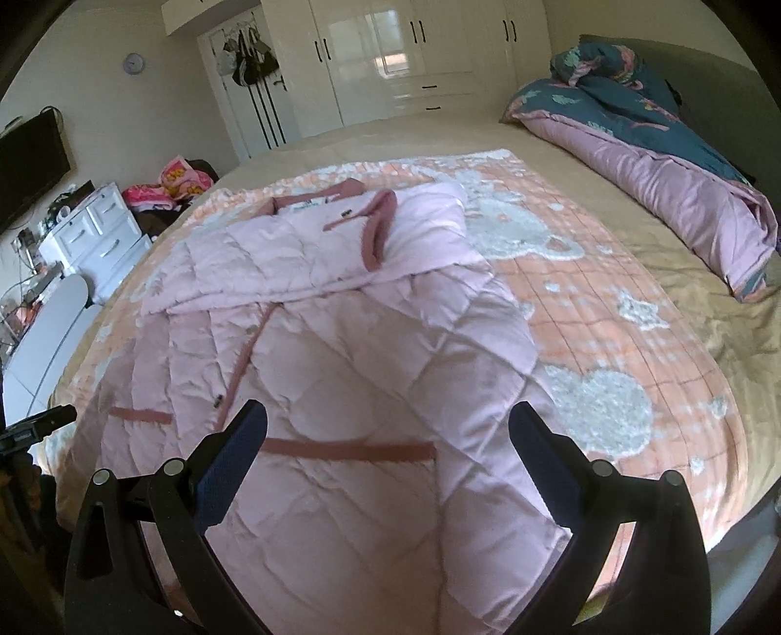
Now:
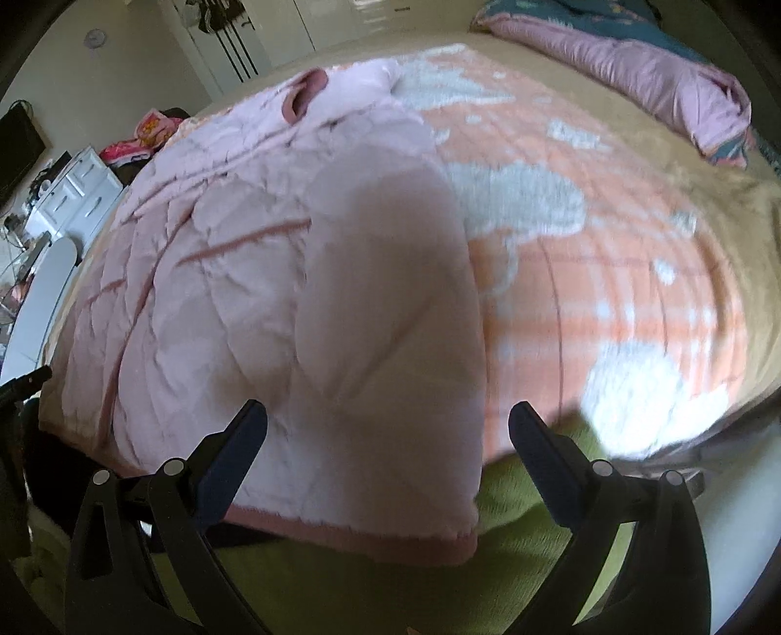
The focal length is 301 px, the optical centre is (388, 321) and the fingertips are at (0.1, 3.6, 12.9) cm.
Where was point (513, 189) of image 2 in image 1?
[601, 403]
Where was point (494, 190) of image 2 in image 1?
[586, 406]
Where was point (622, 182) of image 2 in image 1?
[676, 373]
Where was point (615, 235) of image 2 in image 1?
[670, 445]
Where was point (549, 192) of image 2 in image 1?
[627, 404]
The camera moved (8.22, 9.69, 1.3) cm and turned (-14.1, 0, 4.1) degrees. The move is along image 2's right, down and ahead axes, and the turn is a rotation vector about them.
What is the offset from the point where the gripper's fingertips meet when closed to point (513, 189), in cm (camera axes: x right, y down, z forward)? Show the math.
Match in image 1: (601, 403)
Lens distortion: too large to triangulate
Depth by eye: about 18.2 cm
Right of the camera: about 8.7 cm
Down from the camera: about -9.2 cm
Offset = (right, down, depth) - fingertips = (8.7, -9.2, 18.2) - (0.1, 3.6, 12.9) = (8.6, -12.8, 5.3) cm
Would the fingertips close on that exact spot? no
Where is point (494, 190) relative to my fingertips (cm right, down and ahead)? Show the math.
Match in image 1: (586, 406)
Lens distortion: too large to triangulate
Depth by eye: about 18.5 cm
Right of the camera: about 7.3 cm
Down from the camera: about -9.1 cm
Offset = (right, down, depth) - fingertips = (7.3, -9.1, 18.5) - (0.1, 3.6, 12.9) = (7.2, -12.7, 5.6) cm
Would the fingertips close on that exact spot? no
